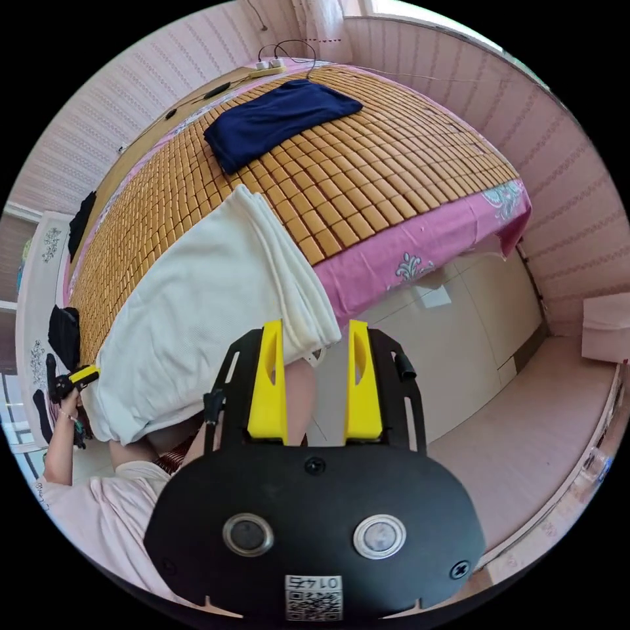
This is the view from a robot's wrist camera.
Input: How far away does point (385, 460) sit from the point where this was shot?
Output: Roughly 4.3 centimetres.
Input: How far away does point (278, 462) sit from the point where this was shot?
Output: Roughly 4.4 centimetres.
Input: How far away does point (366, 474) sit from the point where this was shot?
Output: Roughly 4.0 centimetres.
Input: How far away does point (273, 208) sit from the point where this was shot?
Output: Roughly 25.7 centimetres.
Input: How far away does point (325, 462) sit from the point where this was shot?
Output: Roughly 4.4 centimetres.
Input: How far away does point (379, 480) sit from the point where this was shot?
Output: Roughly 3.8 centimetres.
